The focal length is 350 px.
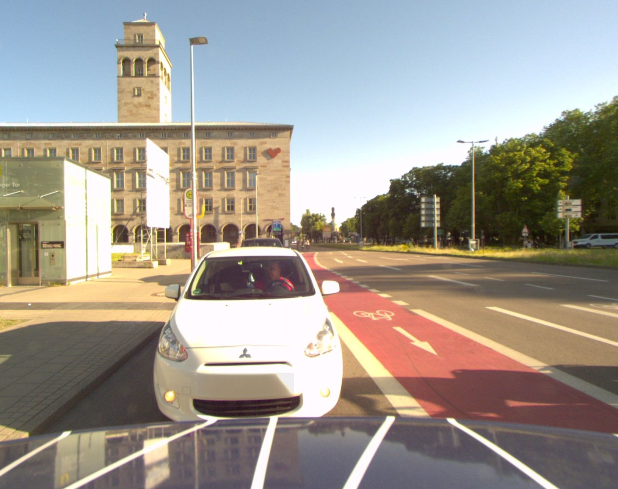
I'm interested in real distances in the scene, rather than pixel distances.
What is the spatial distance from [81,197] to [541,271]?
1821cm

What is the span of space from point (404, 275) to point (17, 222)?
47.5ft

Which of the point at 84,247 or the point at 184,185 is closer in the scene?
the point at 84,247

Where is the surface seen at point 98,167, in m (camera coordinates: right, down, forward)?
(-33.87, -12.21, 51.87)

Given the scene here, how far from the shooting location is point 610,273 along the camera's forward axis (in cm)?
1402

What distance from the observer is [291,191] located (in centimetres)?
5604

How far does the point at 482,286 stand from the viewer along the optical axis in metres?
11.7

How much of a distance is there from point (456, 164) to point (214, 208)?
2017 inches

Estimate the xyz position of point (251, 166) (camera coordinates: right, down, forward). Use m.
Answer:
(-9.58, -12.65, 55.04)

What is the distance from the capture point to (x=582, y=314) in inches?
296

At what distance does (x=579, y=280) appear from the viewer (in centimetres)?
1256

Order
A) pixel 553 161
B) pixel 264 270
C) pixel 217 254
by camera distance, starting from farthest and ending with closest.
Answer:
1. pixel 553 161
2. pixel 217 254
3. pixel 264 270

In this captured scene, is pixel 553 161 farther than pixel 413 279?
Yes

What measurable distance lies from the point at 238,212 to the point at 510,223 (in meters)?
43.6

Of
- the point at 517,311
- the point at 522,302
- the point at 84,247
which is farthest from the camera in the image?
the point at 84,247

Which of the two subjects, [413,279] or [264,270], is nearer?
[264,270]

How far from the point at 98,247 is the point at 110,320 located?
25.1 ft

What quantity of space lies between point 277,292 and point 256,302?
30 cm

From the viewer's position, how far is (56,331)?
5739 millimetres

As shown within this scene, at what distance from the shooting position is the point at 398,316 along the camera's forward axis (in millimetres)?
7518

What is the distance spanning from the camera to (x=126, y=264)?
1759 centimetres

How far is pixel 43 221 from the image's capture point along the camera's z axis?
10.4 m

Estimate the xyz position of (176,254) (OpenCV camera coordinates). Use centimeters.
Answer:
(-1095, 82, 2701)
